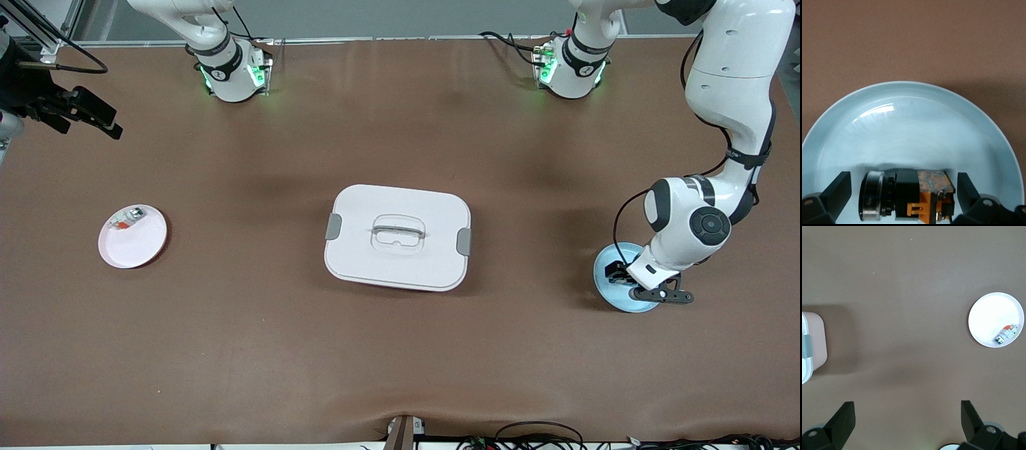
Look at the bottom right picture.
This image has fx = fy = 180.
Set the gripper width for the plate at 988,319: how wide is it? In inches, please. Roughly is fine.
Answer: 7
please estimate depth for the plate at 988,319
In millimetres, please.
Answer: 614
